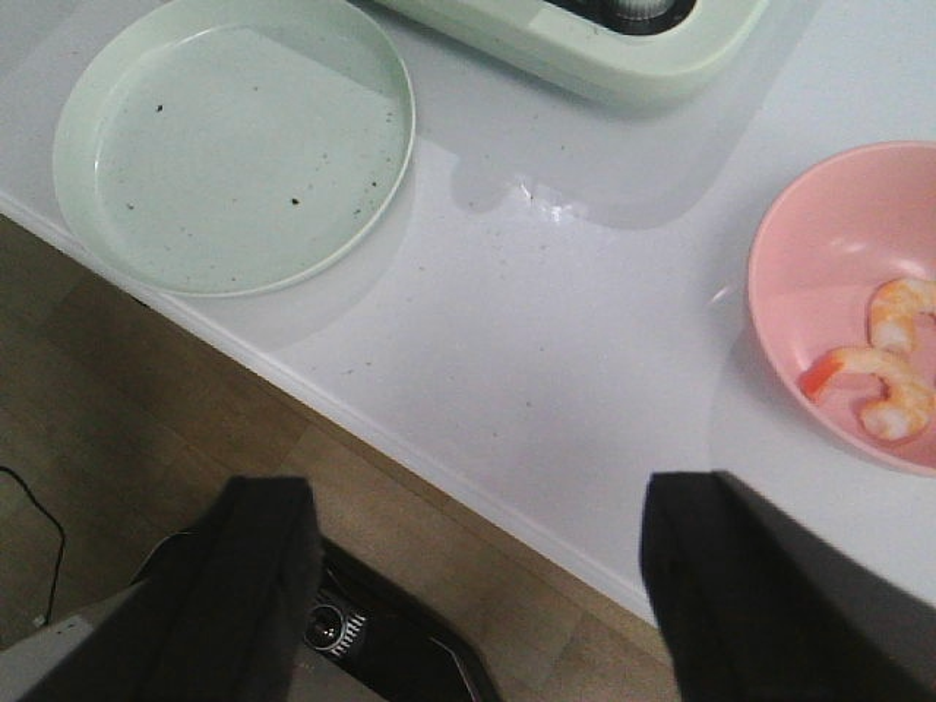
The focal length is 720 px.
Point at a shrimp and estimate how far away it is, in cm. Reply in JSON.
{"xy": [901, 299], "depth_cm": 32.1}
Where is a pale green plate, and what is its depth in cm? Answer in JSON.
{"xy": [236, 135], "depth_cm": 38.3}
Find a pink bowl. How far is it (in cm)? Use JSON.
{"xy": [853, 225], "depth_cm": 31.6}
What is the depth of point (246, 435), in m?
1.187
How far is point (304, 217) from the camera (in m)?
0.362
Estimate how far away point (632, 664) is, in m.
1.010
